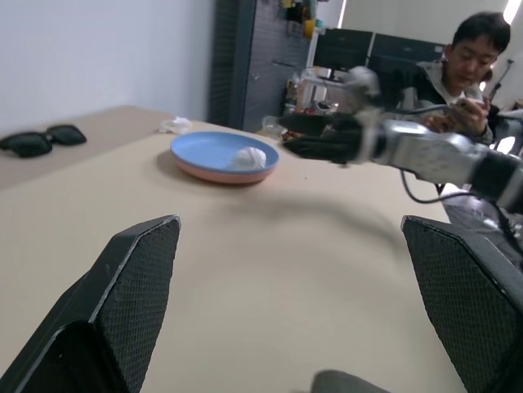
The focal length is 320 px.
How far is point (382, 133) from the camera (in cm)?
39.7
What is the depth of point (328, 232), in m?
0.426
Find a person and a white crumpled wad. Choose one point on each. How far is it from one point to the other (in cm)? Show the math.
Person: at (473, 57), depth ≈ 106.0 cm
White crumpled wad: at (249, 158), depth ≈ 54.9 cm
Gap in the image plane ≈ 83.5 cm
Depth gap = 106.0 - 54.9 = 51.1 cm
Total distance = √(gap in the image plane² + depth gap²) = √(83.5² + 51.1²) = 97.9 cm
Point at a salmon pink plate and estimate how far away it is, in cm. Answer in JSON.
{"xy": [222, 174], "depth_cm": 49.3}
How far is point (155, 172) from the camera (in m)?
0.518
